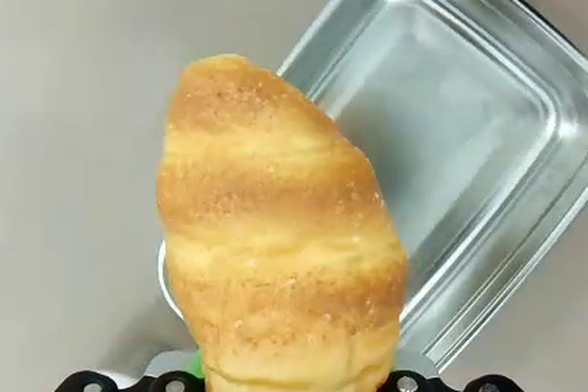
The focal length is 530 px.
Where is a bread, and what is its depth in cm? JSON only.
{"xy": [276, 273], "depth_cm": 9.4}
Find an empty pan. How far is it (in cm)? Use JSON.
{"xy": [484, 122], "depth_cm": 23.6}
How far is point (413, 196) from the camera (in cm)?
24.7
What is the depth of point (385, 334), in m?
0.101
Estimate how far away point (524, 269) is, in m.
0.193
